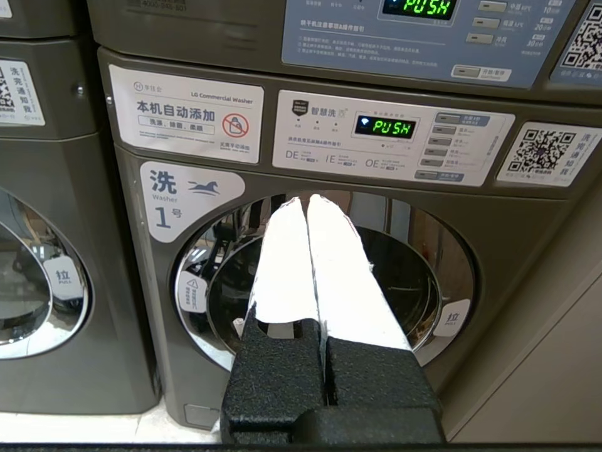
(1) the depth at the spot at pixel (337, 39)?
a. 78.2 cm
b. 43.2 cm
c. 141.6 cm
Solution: b
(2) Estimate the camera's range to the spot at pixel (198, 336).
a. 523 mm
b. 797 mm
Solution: b
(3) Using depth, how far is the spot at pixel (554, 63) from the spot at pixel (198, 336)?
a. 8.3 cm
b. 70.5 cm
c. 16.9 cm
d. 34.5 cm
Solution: b
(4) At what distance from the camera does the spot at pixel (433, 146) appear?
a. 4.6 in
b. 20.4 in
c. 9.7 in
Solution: b
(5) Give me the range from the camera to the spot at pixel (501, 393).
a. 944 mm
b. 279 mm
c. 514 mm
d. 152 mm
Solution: a
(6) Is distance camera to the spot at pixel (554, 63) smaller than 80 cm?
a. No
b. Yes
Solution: b
